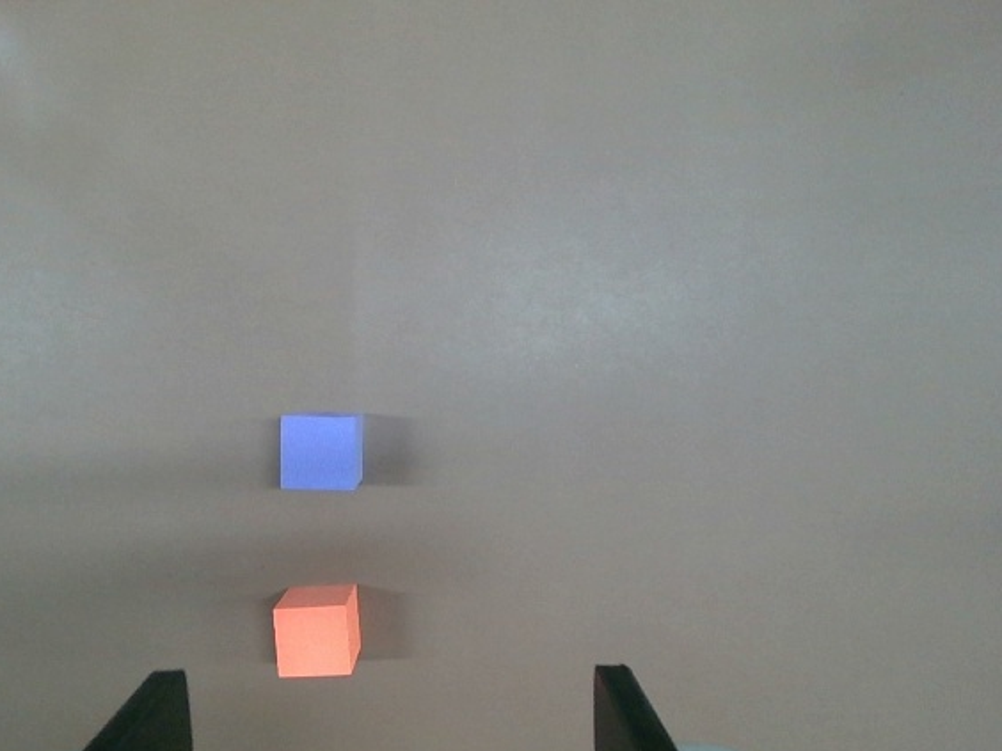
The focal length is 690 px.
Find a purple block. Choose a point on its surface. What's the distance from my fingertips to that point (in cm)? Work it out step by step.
Where the fingertips would meet: at (392, 679), depth ≈ 16.4 cm
Purple block: at (322, 451), depth ≈ 55.3 cm
Ahead = object depth - fingertip depth = 55.3 - 16.4 = 38.9 cm
Right of the fingertips ≈ -8.2 cm
Down from the fingertips ≈ -4.1 cm
Distance = √(ahead² + right² + down²) = √(38.9² + (-8.2)² + (-4.1)²) = 40.0 cm
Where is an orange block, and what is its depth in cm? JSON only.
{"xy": [317, 631], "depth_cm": 57.2}
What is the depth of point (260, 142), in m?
0.586
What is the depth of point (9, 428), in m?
0.619
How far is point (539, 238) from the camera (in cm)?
59.1
